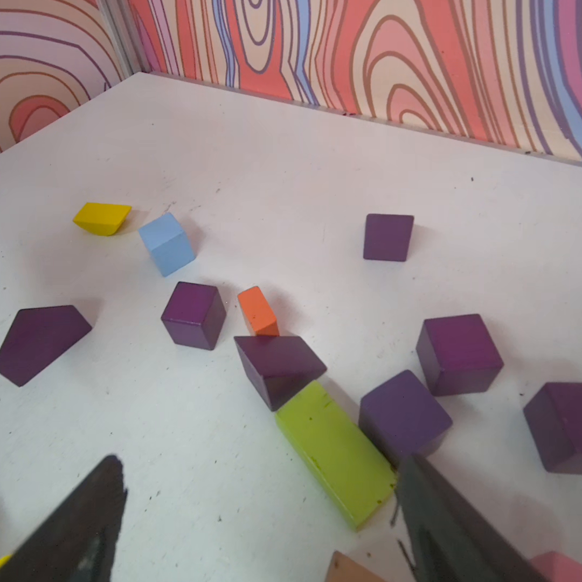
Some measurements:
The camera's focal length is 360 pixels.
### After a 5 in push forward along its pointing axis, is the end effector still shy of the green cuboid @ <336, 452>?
no

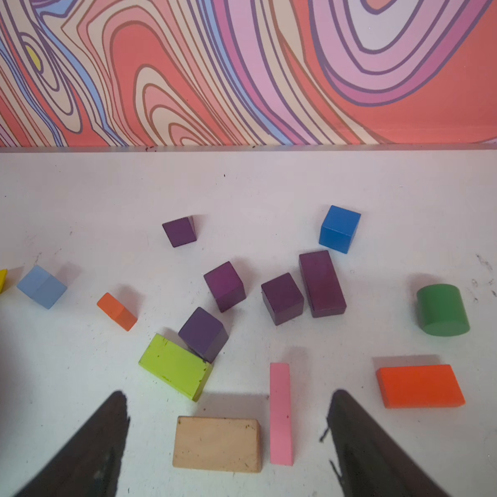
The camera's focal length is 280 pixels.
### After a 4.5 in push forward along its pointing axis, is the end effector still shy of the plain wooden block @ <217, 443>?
no

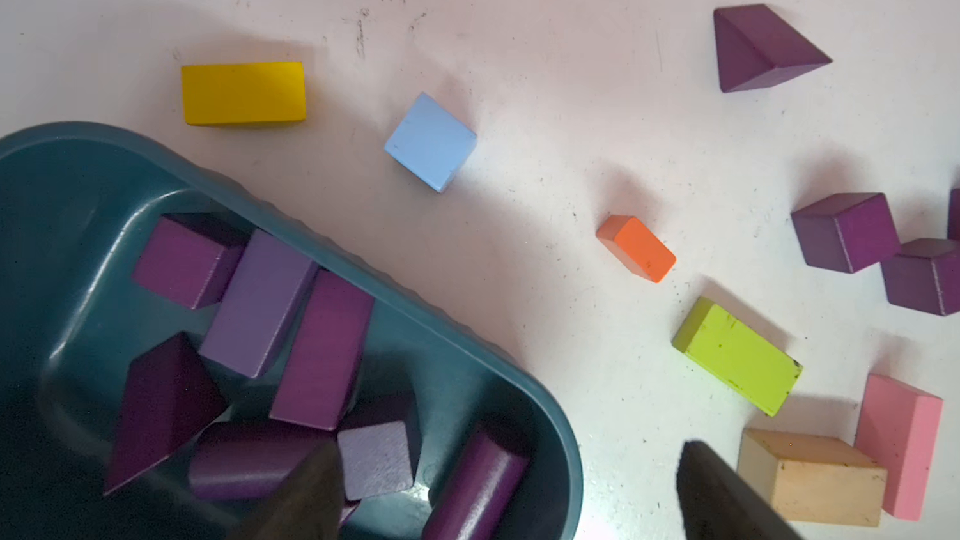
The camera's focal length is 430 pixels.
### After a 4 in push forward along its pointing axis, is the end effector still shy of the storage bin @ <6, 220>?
no

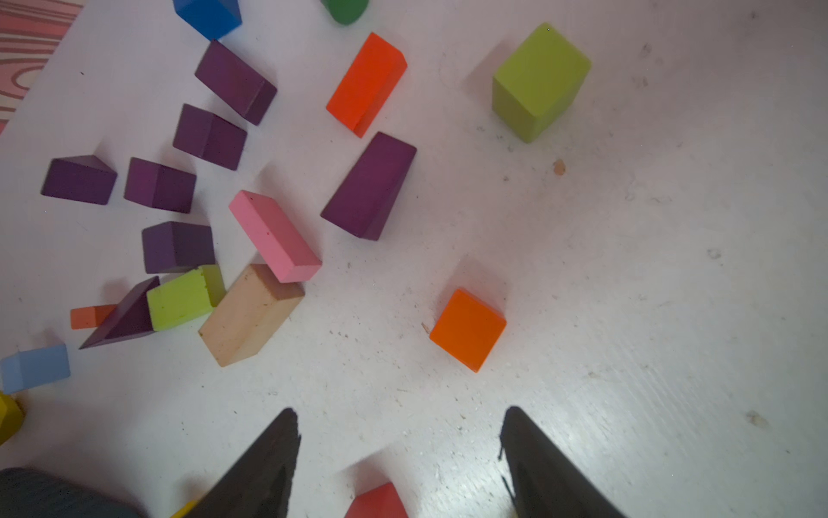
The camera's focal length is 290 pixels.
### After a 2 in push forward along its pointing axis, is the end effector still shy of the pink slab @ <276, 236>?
yes

